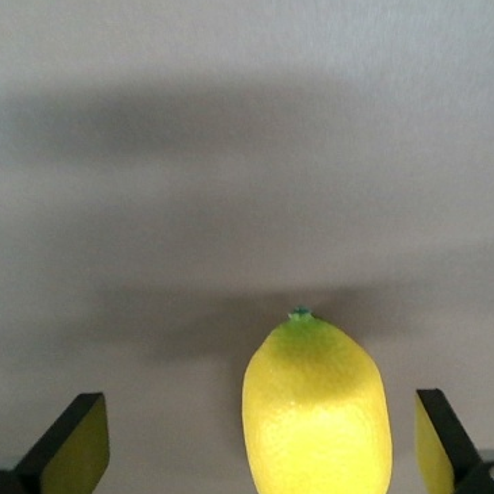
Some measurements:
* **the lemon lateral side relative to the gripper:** right
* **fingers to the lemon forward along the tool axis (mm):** 22
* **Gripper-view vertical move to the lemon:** down
